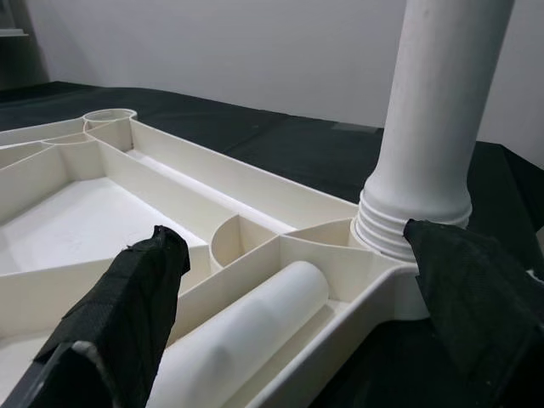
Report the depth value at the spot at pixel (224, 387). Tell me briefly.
The distance between the lens and the spot at pixel (224, 387) is 120 millimetres.
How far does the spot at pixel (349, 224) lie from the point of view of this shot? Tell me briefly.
From the lens, the spot at pixel (349, 224) is about 197 millimetres away.
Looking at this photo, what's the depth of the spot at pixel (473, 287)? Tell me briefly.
The spot at pixel (473, 287) is at a depth of 72 millimetres.
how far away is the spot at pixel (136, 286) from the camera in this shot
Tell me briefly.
The distance between the lens and the spot at pixel (136, 286) is 70 millimetres.
